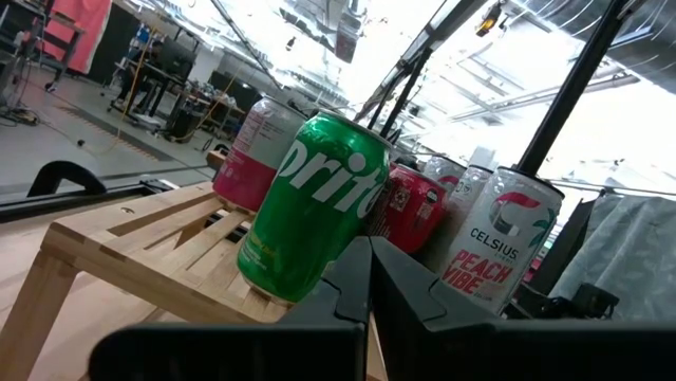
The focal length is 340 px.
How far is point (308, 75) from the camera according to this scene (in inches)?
218.62

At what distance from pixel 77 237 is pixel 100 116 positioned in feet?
18.679

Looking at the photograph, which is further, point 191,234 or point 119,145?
point 119,145

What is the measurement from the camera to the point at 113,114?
514.7 centimetres

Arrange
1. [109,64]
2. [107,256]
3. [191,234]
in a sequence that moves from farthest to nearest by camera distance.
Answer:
[109,64] > [191,234] > [107,256]

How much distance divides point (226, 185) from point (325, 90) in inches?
215.97

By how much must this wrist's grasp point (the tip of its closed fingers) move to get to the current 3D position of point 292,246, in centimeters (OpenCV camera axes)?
(-3.9, 1.3, 9.8)

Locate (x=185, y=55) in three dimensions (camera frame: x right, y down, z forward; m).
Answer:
(-2.436, -2.164, 5.347)

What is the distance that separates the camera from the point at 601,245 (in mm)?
2255

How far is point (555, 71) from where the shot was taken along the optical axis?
404.0cm

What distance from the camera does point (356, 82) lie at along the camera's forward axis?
18.244 feet

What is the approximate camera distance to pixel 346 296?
66mm

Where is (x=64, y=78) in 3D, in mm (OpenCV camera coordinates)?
(-4194, -1741, 5156)

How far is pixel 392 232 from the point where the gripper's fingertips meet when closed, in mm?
200

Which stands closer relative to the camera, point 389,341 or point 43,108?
point 389,341

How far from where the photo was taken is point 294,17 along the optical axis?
5335 mm

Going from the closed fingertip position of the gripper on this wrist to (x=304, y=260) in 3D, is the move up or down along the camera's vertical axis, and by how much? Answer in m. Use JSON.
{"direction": "down", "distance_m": 0.022}

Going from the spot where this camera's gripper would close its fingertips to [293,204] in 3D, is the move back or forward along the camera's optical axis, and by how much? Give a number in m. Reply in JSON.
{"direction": "forward", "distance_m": 0.098}

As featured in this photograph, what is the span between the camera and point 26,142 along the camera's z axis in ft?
9.490

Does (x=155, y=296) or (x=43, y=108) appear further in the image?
(x=43, y=108)

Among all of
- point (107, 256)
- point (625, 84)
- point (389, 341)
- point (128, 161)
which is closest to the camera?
point (389, 341)

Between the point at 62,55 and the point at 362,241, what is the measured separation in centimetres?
650.9

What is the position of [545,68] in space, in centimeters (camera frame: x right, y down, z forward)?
(247.8, -150.6, 409.0)

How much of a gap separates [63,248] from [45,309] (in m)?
0.039

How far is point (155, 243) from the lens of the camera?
8.60 inches

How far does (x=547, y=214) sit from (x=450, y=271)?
85 millimetres

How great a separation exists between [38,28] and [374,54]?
4.201 meters
